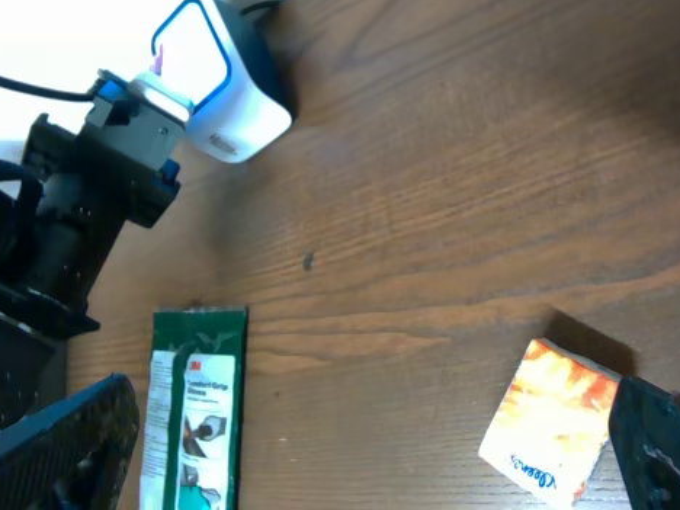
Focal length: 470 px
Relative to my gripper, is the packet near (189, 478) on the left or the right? Left
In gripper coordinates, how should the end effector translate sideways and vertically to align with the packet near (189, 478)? Left: 6.2in, down: 11.1in
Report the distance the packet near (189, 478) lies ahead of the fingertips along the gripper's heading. 8.5in
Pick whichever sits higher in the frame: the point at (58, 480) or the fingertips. The fingertips
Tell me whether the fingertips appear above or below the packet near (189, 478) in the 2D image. Above
